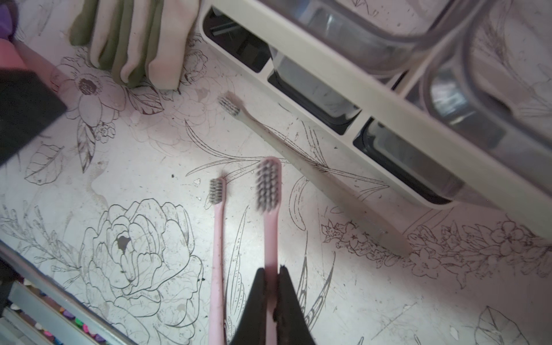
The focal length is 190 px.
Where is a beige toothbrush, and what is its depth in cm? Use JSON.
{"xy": [369, 220], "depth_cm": 14.2}
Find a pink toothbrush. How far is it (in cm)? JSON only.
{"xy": [217, 187], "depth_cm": 15.9}
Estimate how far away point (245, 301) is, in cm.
16.5
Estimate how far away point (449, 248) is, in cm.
14.1
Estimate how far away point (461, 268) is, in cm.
13.9
